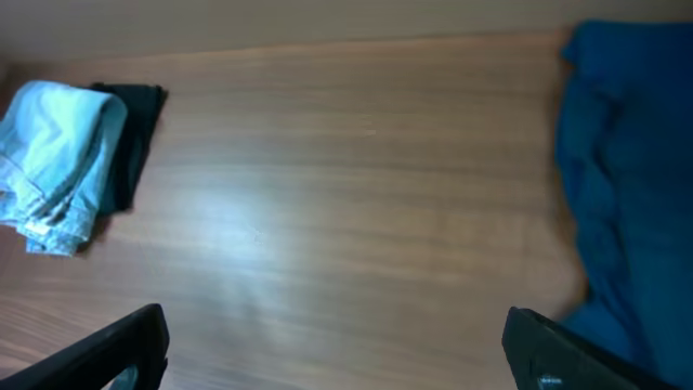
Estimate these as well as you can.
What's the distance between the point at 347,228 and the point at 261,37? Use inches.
14.9 inches
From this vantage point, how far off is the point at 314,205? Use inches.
20.7 inches
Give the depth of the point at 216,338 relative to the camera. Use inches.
19.7 inches
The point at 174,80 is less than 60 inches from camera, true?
yep
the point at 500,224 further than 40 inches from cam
nope
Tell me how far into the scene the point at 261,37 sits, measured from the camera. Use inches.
24.5 inches
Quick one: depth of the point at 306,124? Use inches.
22.5 inches
